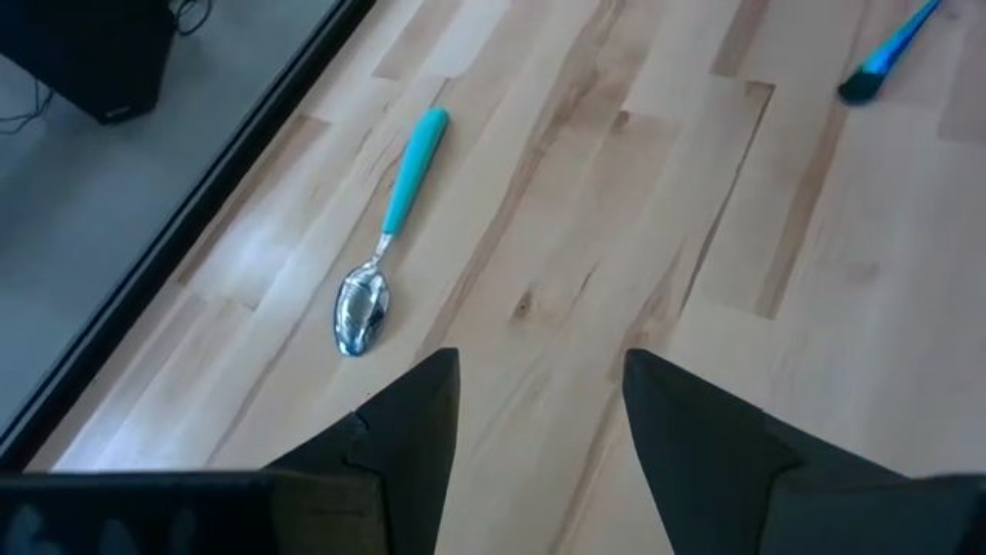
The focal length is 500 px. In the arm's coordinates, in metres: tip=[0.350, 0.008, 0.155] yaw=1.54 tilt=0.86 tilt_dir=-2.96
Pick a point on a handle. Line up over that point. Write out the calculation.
Handle: pixel (425, 136)
Where the gripper would land: (597, 468)
Offset right in the picture: about -0.100 m
Offset up in the picture: about 0.226 m
Picture right, in the arm's axes = (cos(yaw), sin(yaw)) = (cos(1.54), sin(1.54)) = (0.031, 1.000)
Picture up, in the arm's axes = (-sin(yaw), cos(yaw)) = (-1.000, 0.031)
Move = offset right * picture right + offset up * picture up = -0.100 * (0.031, 1.000) + 0.226 * (-1.000, 0.031) = (-0.229, -0.093) m
New position = tip + move = (0.350, 0.008) + (-0.229, -0.093) = (0.121, -0.085) m
Length of the move = sqrt((-0.229)^2 + (-0.093)^2) = 0.247 m
Lined up already (within 0.02 m)? 0.247 >= 0.02, so no
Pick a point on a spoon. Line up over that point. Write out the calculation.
Spoon: pixel (361, 301)
Where the gripper would land: (597, 468)
Offset right in the picture: about -0.138 m
Offset up in the picture: about 0.103 m
Picture right, in the arm's axes = (cos(yaw), sin(yaw)) = (cos(1.54), sin(1.54)) = (0.031, 1.000)
Picture up, in the arm's axes = (-sin(yaw), cos(yaw)) = (-1.000, 0.031)
Move = offset right * picture right + offset up * picture up = -0.138 * (0.031, 1.000) + 0.103 * (-1.000, 0.031) = (-0.107, -0.135) m
New position = tip + move = (0.350, 0.008) + (-0.107, -0.135) = (0.243, -0.127) m
Length of the move = sqrt((-0.107)^2 + (-0.135)^2) = 0.172 m
Lined up already (within 0.02 m)? 0.172 >= 0.02, so no
